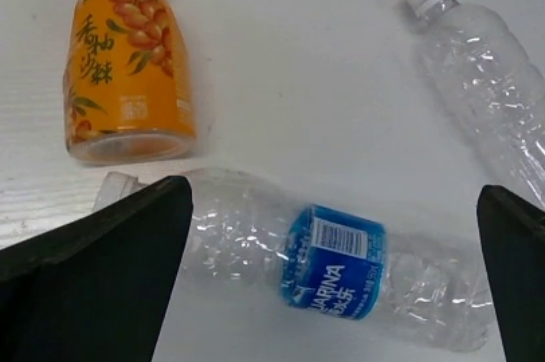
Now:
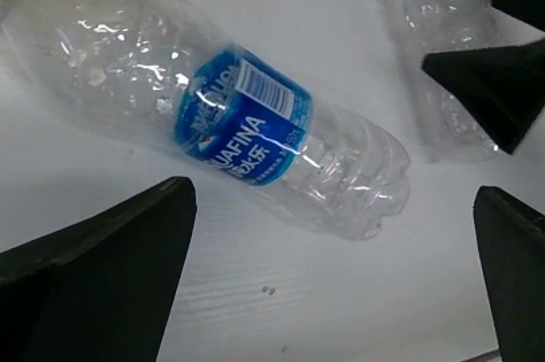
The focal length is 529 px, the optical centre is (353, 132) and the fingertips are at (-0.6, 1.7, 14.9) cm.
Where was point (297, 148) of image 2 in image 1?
[379, 281]
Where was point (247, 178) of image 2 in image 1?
[345, 316]
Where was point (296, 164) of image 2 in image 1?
[387, 293]
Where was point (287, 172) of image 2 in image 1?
[378, 303]
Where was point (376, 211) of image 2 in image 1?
[476, 320]
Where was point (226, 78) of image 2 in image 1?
[302, 239]
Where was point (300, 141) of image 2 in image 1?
[380, 275]
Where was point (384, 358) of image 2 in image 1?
out of view
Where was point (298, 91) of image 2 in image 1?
[372, 229]
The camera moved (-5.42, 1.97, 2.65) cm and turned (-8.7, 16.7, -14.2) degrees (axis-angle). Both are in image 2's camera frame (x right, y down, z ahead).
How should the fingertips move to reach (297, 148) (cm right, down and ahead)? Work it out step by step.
Match in image 1: (379, 281)
Lens distortion: small
With the camera's turn undone = (379, 281) rotated by (8.7, -16.7, 14.2) degrees = (197, 184)
Parallax in x = 197 − 297 = -100 px
Pixels from centre = 197 − 353 = -156 px
Depth = (focal length × move right − pixels from centre × move ahead) / parallax = (529 × (-5.42) − (-156) × 2.65) / (-100) = (-2867.18 − (-413.4)) / (-100) = -2453.78 / (-100) = 24.5 cm
Right of the camera = (x − centre x) × depth / focal length = (297 − 353) × 24.5 / 529 = -2.6 cm
Down from the camera = (y − centre y) × depth / focal length = (148 − 132) × 24.5 / 529 = 0.7 cm
Offset = (right, down, depth) − fingertips = (-2.6, 0.7, 24.5) − (-0.6, 1.7, 14.9) = (-2.0, -1.0, 9.6) cm
Would the fingertips close on that exact spot? no
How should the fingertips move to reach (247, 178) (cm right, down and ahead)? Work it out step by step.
Match in image 1: (345, 316)
Lens distortion: small
With the camera's turn undone = (345, 316) rotated by (8.7, -16.7, 14.2) degrees = (153, 211)
Parallax in x = 153 − 247 = -94 px
Pixels from centre = 153 − 353 = -200 px
Depth = (focal length × move right − pixels from centre × move ahead) / parallax = (529 × (-5.42) − (-200) × 2.65) / (-94) = (-2867.18 − (-530)) / (-94) = -2337.18 / (-94) = 24.9 cm
Right of the camera = (x − centre x) × depth / focal length = (247 − 353) × 24.9 / 529 = -5.0 cm
Down from the camera = (y − centre y) × depth / focal length = (178 − 132) × 24.9 / 529 = 2.2 cm
Offset = (right, down, depth) − fingertips = (-5.0, 2.2, 24.9) − (-0.6, 1.7, 14.9) = (-4.4, 0.5, 10.0) cm
Would the fingertips close on that exact spot? no
